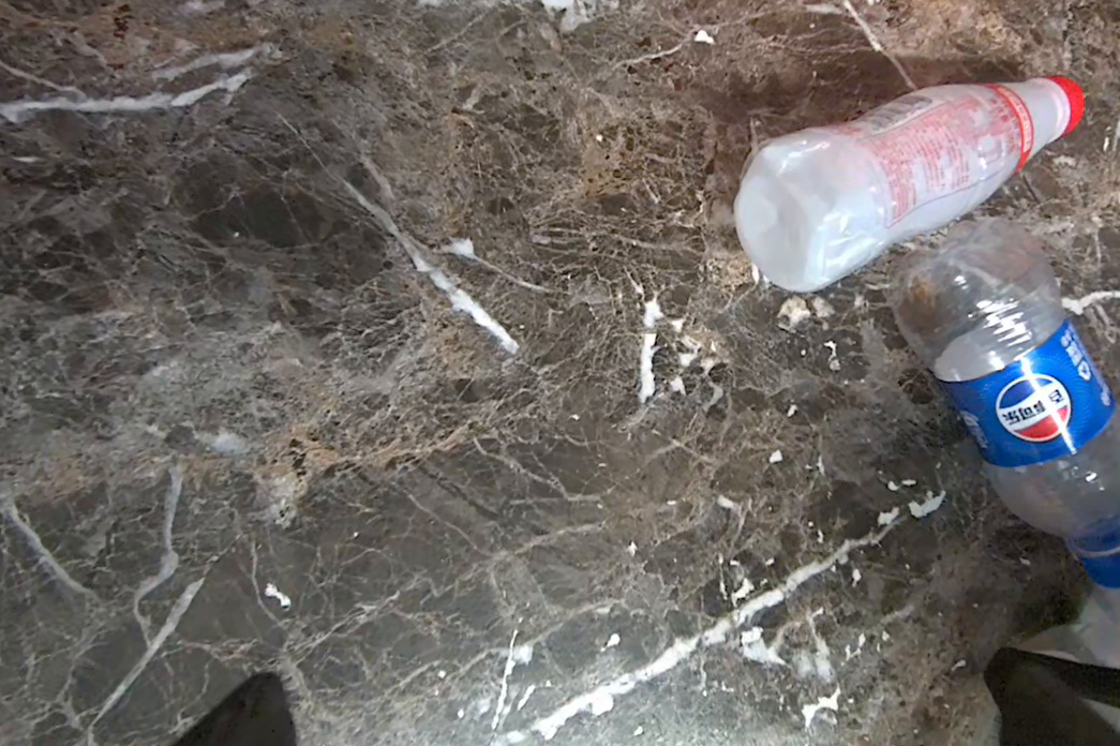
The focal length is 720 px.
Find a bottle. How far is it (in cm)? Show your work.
Pixel: (850, 188)
Edge pixels: (881, 106), (941, 225)
Size in pixels = sqrt((941 - 881)^2 + (225 - 106)^2) = 133 px
Physical size ≈ 4.9 cm
Depth = focal length * physical size / size in pixels = 720 * 4.9 / 133 = 26.5 cm
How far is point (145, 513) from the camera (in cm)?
22.7
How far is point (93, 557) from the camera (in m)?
0.22
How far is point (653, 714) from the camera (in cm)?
27.1
